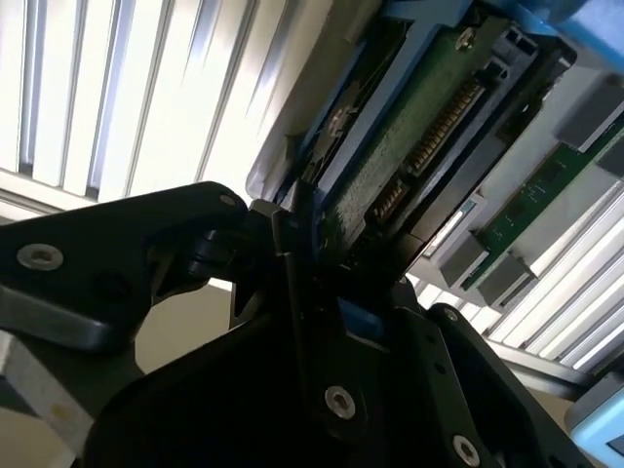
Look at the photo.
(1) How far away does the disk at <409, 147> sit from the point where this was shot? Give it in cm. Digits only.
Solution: 10.5
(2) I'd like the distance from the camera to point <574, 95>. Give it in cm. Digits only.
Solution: 21.1
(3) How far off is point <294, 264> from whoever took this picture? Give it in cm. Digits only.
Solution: 10.0
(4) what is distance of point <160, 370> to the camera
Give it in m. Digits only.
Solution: 0.067
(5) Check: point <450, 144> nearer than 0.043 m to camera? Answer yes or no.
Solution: No.
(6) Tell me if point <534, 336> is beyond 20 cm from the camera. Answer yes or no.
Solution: Yes.
